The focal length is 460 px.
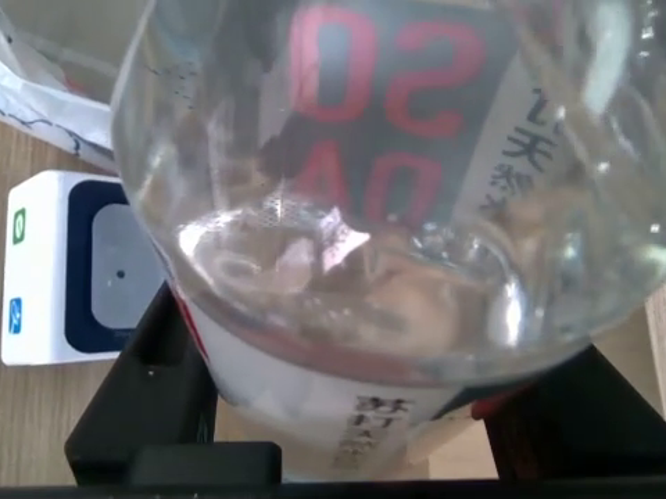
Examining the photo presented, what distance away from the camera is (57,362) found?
0.642 feet

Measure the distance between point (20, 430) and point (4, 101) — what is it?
0.174 m

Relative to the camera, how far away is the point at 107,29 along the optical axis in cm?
29.6

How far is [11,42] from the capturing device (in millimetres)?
204

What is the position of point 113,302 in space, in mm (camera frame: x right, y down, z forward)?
(-110, 27, 217)

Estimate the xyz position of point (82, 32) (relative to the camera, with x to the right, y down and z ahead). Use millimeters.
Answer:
(-165, -143, 281)

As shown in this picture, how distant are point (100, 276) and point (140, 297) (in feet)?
0.075

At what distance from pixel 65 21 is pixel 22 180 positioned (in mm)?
113

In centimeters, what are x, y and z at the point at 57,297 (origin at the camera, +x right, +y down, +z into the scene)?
(-12.8, 2.2, 20.0)

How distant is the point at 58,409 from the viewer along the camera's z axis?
0.241 metres

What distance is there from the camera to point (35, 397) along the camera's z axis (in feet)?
0.764

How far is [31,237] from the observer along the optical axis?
0.209 metres

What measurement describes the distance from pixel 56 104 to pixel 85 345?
118 millimetres

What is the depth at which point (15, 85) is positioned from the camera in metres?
0.197

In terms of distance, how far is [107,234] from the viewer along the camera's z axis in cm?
21.9

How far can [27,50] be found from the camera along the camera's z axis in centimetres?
21.5
